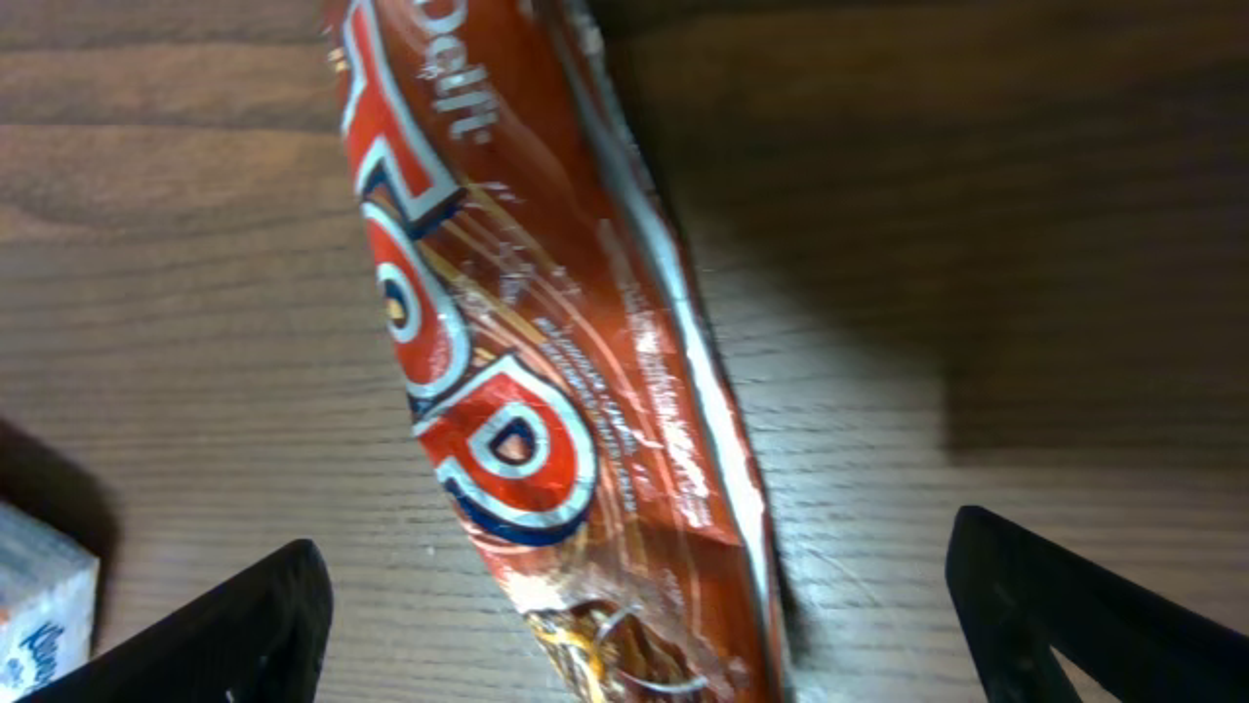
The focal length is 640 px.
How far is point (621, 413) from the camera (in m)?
0.101
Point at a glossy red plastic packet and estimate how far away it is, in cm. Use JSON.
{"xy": [578, 436], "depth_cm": 10.2}
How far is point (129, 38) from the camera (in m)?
0.119
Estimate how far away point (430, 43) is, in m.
0.087
